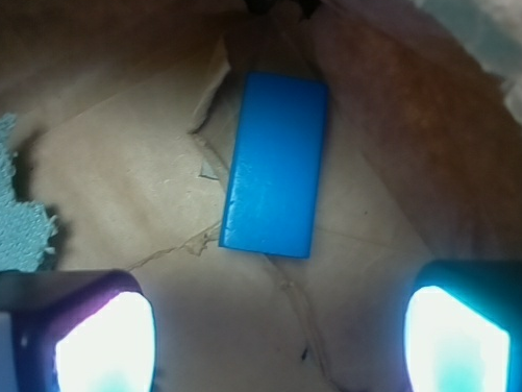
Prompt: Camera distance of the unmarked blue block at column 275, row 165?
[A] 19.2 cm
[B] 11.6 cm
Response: B

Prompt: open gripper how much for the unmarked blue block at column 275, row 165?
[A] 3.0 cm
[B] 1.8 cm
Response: A

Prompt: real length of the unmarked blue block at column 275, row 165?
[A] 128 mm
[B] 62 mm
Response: B

